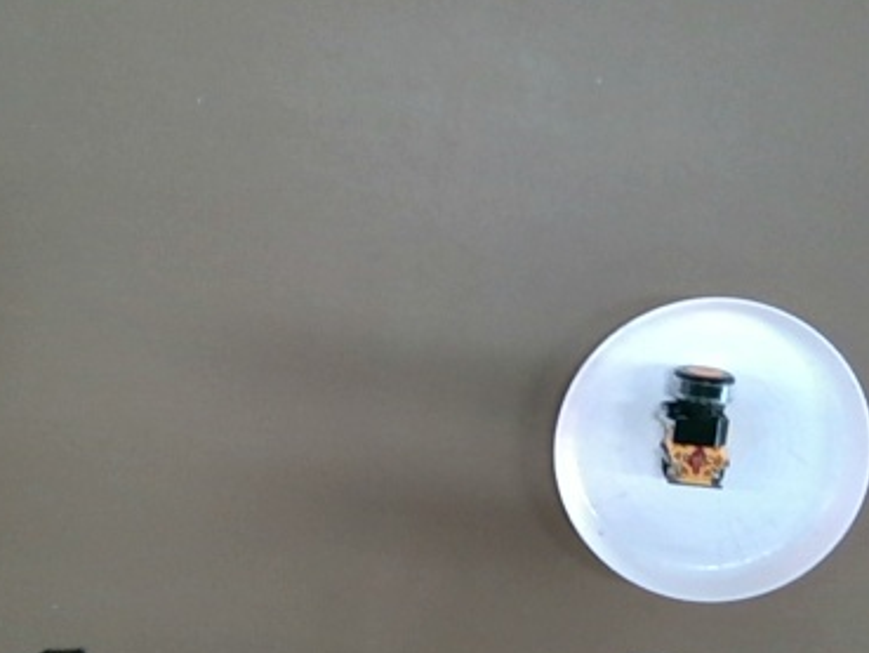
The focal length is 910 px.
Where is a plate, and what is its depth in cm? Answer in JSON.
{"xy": [688, 543], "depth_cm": 56.7}
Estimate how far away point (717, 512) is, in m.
0.562
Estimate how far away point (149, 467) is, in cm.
59.8
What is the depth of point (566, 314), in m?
0.557
